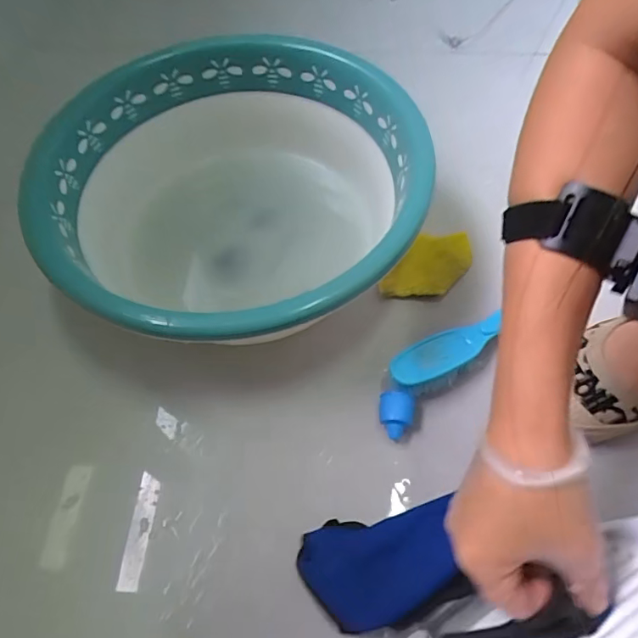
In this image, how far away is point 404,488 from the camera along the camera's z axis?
448 millimetres

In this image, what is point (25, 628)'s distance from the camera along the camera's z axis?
0.400 m

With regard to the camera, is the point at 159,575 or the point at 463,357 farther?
the point at 463,357

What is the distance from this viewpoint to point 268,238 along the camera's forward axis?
23.35 inches

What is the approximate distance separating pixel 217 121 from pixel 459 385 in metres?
0.413

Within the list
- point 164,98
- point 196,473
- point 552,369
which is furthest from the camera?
point 164,98

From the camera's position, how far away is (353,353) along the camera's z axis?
0.511 m

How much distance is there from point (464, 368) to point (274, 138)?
358 mm

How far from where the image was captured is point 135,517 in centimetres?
43.6

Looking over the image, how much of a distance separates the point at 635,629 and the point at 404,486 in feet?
0.695

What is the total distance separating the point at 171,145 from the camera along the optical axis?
0.590 metres

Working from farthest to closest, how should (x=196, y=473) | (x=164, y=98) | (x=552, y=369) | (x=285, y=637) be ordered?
1. (x=164, y=98)
2. (x=196, y=473)
3. (x=285, y=637)
4. (x=552, y=369)

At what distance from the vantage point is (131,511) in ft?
1.440

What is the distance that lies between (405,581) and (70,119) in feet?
1.701

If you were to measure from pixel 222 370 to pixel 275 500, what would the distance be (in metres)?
0.142

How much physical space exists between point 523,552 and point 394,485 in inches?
7.90

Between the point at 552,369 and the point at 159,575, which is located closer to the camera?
the point at 552,369

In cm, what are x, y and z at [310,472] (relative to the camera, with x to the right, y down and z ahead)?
(-0.8, 13.9, 45.2)

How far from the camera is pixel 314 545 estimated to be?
380 mm

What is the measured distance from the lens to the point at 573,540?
0.247 m

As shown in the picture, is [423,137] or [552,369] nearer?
[552,369]

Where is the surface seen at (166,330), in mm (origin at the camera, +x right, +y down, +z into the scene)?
(-115, 9, 377)

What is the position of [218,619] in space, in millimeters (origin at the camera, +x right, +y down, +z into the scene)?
(-81, 241, 398)
